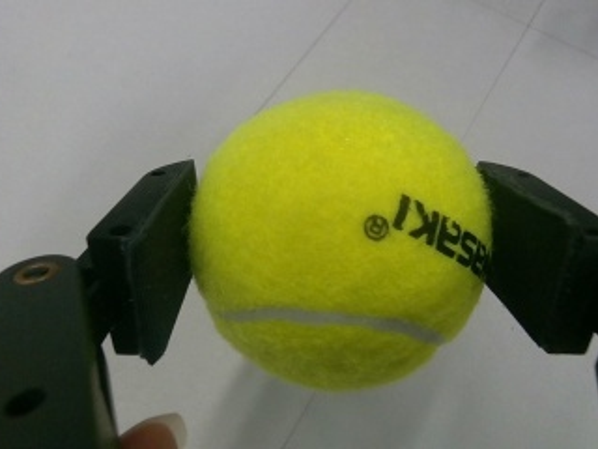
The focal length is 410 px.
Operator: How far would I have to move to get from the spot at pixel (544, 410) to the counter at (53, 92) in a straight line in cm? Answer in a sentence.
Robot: Between the spot at pixel (544, 410) and the counter at (53, 92), the distance is 25.9cm.
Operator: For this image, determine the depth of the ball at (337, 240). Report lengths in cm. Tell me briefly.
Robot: The ball at (337, 240) appears at a camera distance of 7.8cm.
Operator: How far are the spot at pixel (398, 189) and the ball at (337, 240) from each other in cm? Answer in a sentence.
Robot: The ball at (337, 240) lies at a distance from the spot at pixel (398, 189) of about 1.6cm.
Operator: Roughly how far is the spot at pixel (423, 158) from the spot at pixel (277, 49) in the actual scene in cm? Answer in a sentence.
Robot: In the real scene, the spot at pixel (423, 158) and the spot at pixel (277, 49) are separated by 15.6cm, point to point.
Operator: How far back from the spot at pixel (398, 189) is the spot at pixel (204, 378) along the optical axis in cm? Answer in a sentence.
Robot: The distance from the camera to the spot at pixel (204, 378) minus the distance to the spot at pixel (398, 189) comes out to 7.7cm.
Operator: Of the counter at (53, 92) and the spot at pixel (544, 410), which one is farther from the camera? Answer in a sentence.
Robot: In this photo, of the spot at pixel (544, 410) and the counter at (53, 92), the more distant one is the counter at (53, 92).
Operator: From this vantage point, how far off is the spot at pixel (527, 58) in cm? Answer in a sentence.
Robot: The spot at pixel (527, 58) has a depth from the camera of 21.5cm.
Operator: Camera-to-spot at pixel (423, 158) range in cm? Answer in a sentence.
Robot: In camera coordinates, the spot at pixel (423, 158) has a depth of 8.2cm.
